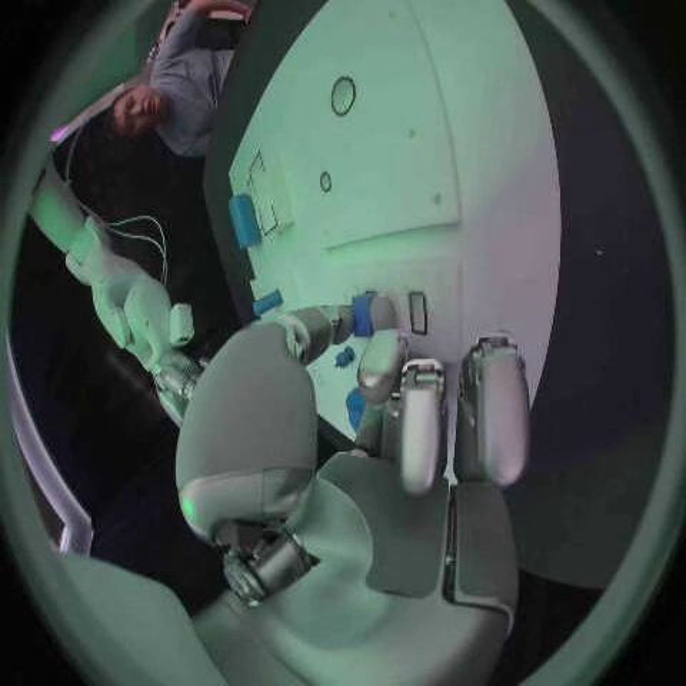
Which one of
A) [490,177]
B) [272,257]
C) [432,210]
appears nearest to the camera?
[490,177]

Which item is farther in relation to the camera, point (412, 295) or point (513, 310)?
point (412, 295)

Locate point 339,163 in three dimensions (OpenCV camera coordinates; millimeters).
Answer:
(-5, -100, 114)

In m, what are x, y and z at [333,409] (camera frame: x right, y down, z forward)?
(-0.021, 0.088, 0.318)

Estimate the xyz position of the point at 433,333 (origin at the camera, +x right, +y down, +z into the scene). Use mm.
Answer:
(56, -5, 119)

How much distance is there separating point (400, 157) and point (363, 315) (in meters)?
0.08

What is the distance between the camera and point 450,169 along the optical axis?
0.07 metres

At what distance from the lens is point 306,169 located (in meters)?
0.14

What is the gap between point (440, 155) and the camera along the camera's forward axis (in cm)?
7.3

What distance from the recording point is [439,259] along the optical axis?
0.10 metres

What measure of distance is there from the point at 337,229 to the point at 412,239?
6.0cm

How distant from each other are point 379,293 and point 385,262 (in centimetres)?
1.9

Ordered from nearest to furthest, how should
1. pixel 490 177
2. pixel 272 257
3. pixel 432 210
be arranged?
pixel 490 177, pixel 432 210, pixel 272 257

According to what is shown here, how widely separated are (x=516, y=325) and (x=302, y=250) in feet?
0.63

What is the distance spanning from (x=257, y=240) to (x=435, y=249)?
0.24 m

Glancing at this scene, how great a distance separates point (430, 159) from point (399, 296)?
71 millimetres

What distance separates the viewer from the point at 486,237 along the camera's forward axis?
0.258ft

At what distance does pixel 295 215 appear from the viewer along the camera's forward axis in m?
0.18

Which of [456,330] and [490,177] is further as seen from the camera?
[456,330]

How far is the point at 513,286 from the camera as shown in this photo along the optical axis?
7.7cm

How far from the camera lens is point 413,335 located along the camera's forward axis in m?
0.13

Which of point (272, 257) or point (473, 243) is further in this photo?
point (272, 257)

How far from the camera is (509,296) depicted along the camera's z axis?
80mm
